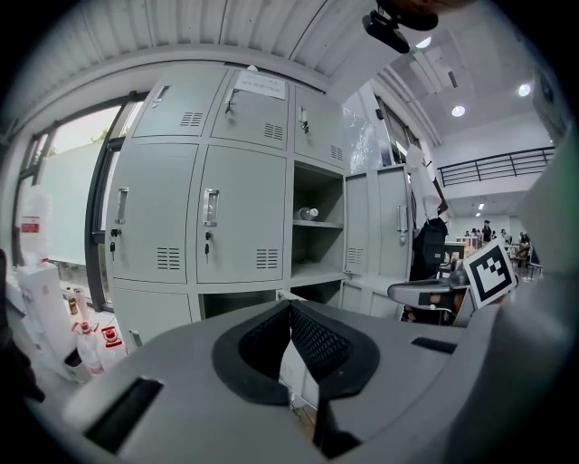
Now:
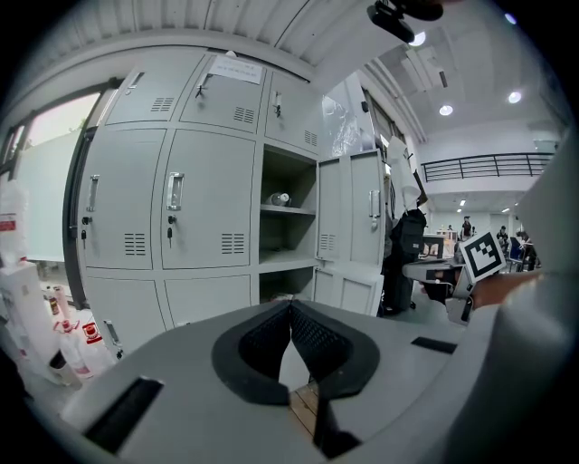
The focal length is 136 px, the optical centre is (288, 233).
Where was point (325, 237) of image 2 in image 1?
[353, 251]
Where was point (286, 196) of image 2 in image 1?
[315, 211]
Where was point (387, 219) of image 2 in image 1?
[412, 232]
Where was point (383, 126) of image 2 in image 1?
[397, 132]
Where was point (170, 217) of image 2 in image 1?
[207, 234]
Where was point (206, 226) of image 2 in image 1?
[242, 241]
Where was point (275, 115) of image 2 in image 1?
[303, 131]
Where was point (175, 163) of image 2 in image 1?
[208, 179]
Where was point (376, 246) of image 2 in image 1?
[405, 260]
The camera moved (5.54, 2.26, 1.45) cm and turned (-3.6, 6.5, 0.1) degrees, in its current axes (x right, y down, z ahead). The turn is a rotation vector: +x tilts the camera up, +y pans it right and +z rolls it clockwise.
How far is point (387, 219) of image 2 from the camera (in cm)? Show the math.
In image 1: (412, 232)
Lens distortion: too large to triangulate
Estimated depth: about 105.2 cm
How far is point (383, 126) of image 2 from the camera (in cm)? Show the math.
In image 1: (397, 132)
Lens distortion: too large to triangulate
Estimated depth: about 268.5 cm
